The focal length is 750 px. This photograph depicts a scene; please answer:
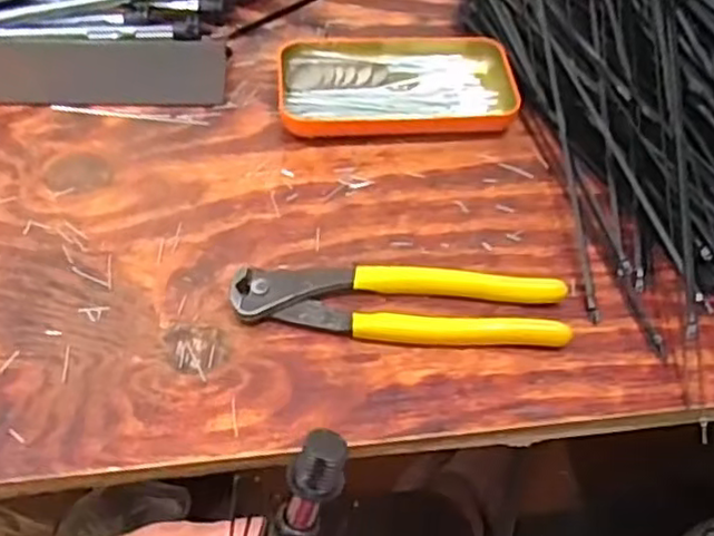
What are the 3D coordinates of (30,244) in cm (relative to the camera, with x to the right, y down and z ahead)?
(-17.4, -1.2, 39.8)

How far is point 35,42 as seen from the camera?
0.476 m

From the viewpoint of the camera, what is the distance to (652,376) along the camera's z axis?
14.35 inches

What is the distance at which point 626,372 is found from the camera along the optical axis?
366 millimetres

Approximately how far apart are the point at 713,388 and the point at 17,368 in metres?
0.332

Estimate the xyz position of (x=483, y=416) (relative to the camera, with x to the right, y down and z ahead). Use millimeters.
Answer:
(60, 69, 351)

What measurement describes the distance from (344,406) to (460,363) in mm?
62

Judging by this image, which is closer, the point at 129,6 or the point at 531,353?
the point at 531,353

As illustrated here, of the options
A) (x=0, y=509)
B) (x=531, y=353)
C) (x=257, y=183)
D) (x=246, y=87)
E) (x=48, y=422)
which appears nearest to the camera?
(x=48, y=422)

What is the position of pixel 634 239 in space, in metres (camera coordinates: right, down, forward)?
(0.149, -0.016, 0.403)

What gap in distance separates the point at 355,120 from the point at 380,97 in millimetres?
25

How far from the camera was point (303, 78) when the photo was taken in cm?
47.9

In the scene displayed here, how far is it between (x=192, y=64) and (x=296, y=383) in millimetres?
230

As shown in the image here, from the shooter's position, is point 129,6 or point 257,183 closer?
point 257,183

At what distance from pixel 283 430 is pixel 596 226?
20.6cm

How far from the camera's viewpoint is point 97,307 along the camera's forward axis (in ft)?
1.239

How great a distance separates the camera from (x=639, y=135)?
428mm

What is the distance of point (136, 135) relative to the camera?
45.1 centimetres

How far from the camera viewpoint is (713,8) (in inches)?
17.49

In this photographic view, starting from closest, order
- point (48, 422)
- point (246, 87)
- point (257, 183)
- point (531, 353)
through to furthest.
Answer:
1. point (48, 422)
2. point (531, 353)
3. point (257, 183)
4. point (246, 87)

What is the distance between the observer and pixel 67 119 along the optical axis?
18.03 inches

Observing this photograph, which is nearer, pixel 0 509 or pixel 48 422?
pixel 48 422

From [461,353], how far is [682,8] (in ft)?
0.850
